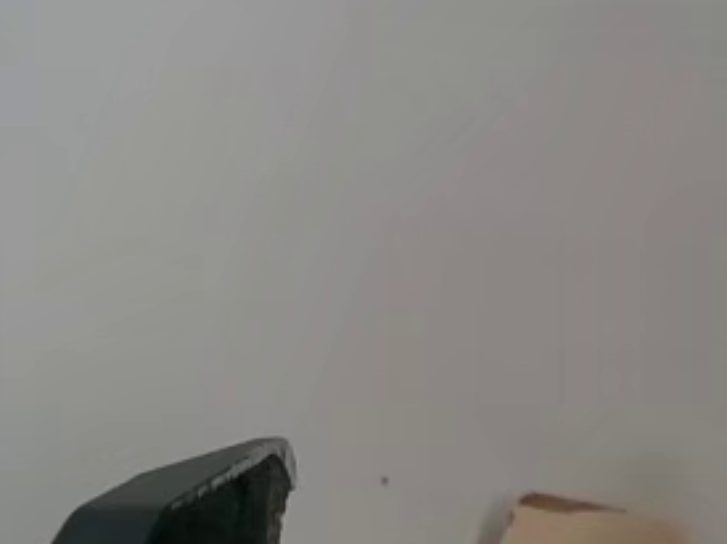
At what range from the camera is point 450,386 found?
0.567 feet

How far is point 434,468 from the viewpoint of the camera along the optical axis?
16.2 cm

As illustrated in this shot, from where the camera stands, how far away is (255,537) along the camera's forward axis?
94 mm

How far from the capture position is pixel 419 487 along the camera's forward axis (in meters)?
0.161

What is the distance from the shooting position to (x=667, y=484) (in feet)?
0.501

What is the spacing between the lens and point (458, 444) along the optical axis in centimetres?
16.5

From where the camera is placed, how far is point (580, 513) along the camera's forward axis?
0.149 metres

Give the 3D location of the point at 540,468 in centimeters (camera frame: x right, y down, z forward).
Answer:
(2.7, 3.1, 15.9)

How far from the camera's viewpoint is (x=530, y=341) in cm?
17.6

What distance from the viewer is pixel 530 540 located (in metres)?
0.148
